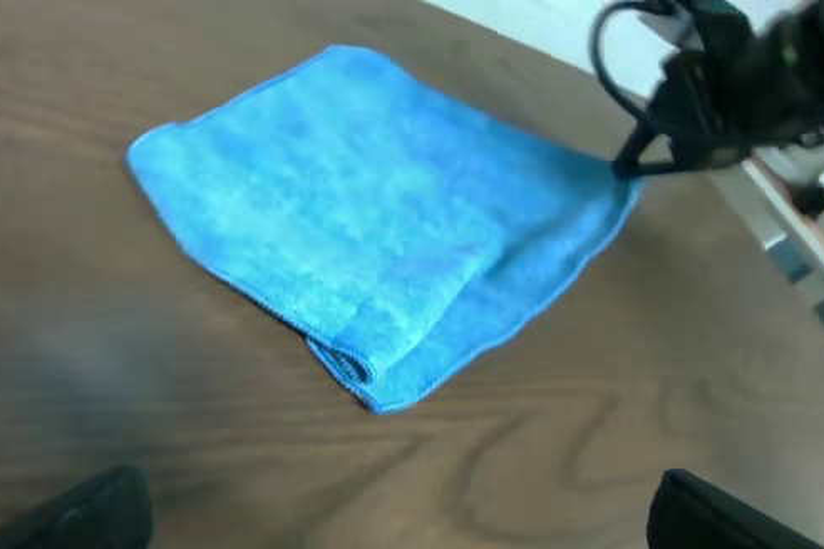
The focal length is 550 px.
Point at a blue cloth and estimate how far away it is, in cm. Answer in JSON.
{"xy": [402, 223], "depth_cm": 38.8}
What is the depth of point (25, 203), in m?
0.250
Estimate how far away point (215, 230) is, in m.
0.298
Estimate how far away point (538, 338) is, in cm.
40.5
